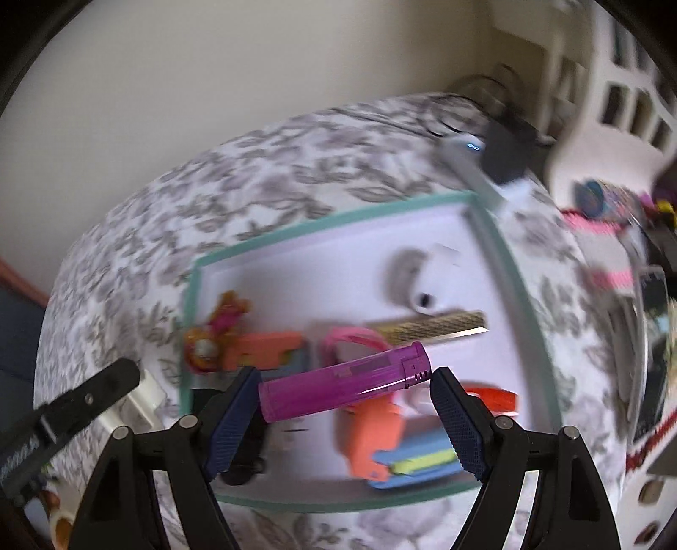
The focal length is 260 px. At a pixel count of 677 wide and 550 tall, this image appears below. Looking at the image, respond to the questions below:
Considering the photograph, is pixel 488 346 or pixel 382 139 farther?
pixel 382 139

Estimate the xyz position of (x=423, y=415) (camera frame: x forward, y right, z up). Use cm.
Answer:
(17.1, 5.9, -8.6)

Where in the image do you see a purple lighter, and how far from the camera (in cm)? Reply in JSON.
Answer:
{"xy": [345, 383], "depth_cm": 11.0}

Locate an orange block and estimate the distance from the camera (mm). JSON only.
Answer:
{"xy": [372, 427], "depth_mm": 146}

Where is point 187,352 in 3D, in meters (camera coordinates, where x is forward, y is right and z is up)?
(0.193, -0.135, -0.047)

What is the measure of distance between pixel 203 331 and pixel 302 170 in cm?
23.4

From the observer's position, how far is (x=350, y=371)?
11.4 centimetres

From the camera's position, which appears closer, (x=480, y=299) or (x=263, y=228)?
(x=480, y=299)

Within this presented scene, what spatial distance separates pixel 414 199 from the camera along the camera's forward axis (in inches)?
8.55

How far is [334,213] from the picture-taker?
26.6cm

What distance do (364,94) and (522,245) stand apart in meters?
0.40

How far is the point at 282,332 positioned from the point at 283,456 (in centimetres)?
10.2

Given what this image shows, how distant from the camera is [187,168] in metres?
0.41

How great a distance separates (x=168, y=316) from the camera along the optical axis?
26.2 centimetres

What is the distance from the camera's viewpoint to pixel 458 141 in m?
0.24

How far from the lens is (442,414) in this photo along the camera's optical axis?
0.317 feet

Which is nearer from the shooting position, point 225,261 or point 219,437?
point 219,437

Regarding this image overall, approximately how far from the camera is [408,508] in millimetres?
142

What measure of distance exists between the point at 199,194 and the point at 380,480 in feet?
1.43

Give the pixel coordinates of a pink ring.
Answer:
(353, 339)
